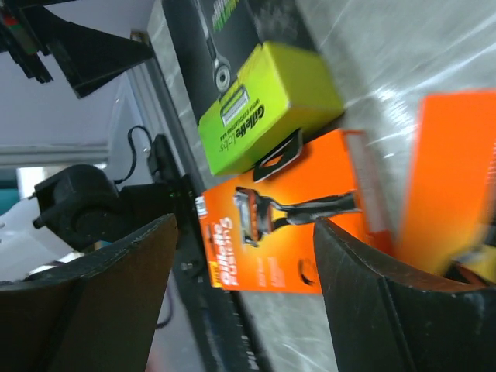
Give the depth of the orange pack at pixel (257, 224) relative to the camera.
A: 48 cm B: 92 cm C: 25 cm
C
